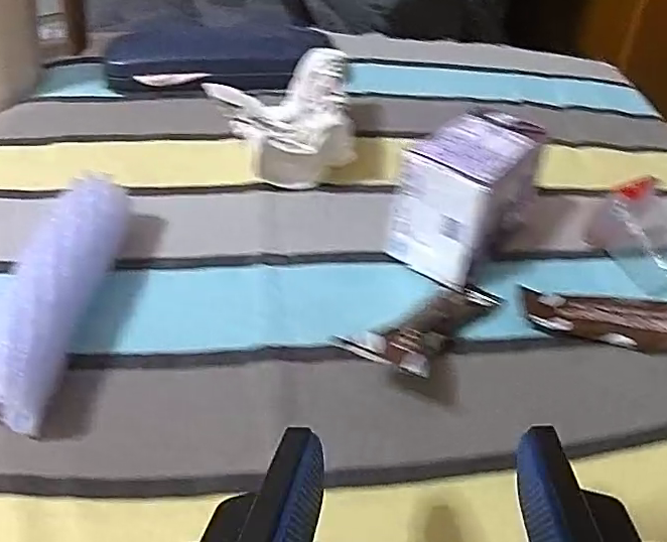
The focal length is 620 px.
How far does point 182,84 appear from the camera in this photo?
361 mm

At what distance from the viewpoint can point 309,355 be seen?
0.725 feet

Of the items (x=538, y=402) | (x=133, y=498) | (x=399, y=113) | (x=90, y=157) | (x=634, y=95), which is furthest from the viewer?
(x=634, y=95)

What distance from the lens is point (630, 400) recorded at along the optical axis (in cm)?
21.0

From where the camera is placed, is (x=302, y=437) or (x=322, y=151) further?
(x=322, y=151)

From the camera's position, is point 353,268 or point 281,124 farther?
point 281,124

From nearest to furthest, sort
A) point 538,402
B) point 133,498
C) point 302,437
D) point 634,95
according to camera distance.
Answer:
point 302,437 < point 133,498 < point 538,402 < point 634,95

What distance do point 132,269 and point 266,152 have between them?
7.9 centimetres

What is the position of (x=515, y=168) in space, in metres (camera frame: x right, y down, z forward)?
(0.072, -0.041, 0.238)

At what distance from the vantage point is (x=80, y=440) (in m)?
0.186

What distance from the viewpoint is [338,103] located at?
0.932 feet

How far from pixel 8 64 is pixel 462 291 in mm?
301

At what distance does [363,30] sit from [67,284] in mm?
448

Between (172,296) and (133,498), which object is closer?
(133,498)

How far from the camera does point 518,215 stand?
10.64 inches

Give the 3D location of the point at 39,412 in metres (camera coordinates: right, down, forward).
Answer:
(-0.096, 0.044, 0.181)

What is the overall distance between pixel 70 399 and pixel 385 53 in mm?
326

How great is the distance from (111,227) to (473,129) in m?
0.151

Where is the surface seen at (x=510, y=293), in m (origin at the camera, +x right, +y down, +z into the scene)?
(0.073, 0.009, 0.251)

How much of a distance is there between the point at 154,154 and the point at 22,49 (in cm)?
13.0

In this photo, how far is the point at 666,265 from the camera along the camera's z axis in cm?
27.0

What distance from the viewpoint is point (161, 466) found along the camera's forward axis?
0.182 meters

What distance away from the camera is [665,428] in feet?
0.657
